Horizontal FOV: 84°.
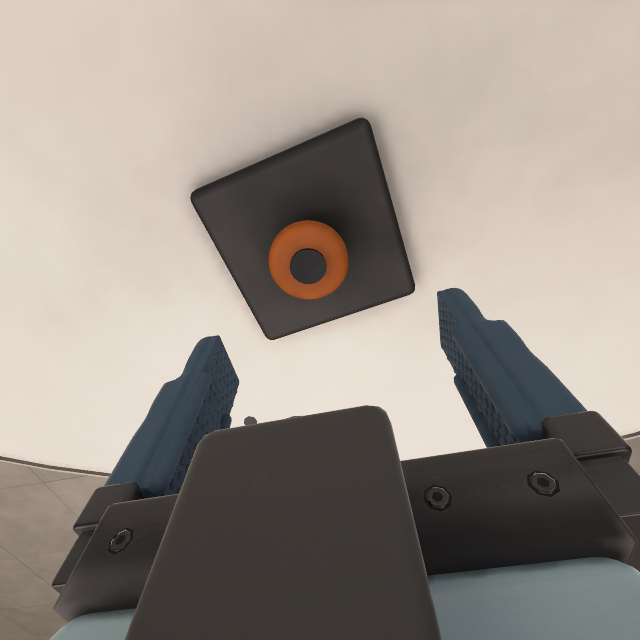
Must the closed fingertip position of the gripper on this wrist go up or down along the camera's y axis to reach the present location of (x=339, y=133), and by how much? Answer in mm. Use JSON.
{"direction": "up", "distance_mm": 98}

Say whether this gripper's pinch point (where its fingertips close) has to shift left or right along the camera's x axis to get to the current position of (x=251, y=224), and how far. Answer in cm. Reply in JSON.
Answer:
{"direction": "left", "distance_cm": 4.2}

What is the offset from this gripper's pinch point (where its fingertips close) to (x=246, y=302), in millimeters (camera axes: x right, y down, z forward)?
(-50, -20, 58)

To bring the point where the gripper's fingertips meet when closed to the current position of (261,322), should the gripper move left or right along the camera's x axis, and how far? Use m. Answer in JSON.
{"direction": "left", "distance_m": 0.041}

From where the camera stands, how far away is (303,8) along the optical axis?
0.502 feet

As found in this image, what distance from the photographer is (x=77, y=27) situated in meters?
0.156

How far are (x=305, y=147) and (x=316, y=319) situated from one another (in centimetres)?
9.6

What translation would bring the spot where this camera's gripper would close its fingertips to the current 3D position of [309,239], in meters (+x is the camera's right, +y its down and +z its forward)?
(-0.010, -0.047, 0.009)

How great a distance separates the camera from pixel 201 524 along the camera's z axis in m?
0.044

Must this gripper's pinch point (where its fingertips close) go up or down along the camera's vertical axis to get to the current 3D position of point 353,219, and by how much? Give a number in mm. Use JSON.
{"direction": "up", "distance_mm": 62}

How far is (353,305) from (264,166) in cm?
9.1

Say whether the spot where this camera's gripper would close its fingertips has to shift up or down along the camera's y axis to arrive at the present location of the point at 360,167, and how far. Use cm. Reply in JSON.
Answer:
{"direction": "up", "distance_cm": 8.5}

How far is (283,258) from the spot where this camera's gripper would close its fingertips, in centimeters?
4.7

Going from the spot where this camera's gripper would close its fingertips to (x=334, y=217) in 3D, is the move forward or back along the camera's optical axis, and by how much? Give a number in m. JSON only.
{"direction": "forward", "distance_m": 0.029}

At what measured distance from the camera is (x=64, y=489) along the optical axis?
151.8cm

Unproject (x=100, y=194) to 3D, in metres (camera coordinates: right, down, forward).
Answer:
(-0.119, -0.068, 0.191)

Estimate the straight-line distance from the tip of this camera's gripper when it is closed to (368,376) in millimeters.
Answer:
107

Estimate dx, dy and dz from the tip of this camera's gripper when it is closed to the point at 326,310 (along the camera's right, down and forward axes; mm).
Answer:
(-1, -15, 57)

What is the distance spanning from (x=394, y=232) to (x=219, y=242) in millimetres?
96

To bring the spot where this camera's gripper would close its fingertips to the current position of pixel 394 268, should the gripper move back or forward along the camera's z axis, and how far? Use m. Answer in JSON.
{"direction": "forward", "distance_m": 0.043}
